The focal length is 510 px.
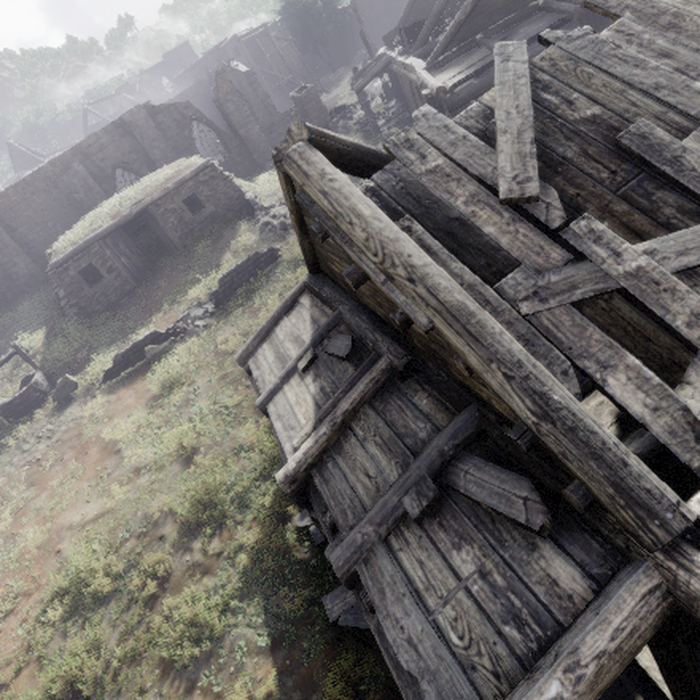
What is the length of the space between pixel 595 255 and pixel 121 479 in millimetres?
13508

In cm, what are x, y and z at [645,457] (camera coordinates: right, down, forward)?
(233, 84, 417)

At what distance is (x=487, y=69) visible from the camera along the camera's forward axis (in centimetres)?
1609

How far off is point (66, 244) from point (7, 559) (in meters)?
13.5

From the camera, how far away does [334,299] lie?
953 cm

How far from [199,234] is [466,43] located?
13640 mm

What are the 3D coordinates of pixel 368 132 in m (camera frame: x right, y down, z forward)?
(1.04, -12.90, 29.45)

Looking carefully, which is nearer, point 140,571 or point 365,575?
point 365,575

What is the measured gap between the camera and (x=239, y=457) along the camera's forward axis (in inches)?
514

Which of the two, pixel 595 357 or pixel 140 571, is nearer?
pixel 595 357

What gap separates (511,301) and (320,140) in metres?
3.05

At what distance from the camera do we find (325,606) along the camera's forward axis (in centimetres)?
860

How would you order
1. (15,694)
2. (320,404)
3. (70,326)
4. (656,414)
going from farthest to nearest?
(70,326) > (15,694) > (320,404) > (656,414)

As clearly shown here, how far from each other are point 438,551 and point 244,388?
35.2ft

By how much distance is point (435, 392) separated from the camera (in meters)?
6.50

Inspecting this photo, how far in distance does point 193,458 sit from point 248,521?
3.28 metres

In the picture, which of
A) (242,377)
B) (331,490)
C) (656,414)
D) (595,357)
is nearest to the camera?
(656,414)

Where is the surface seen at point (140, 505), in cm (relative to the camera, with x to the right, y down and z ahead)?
(-536, 392, 1308)

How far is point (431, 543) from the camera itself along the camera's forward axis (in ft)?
17.3

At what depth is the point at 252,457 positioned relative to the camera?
12765 mm

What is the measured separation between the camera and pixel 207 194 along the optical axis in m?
22.9

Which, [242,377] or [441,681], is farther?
[242,377]

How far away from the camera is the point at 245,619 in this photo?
942 centimetres
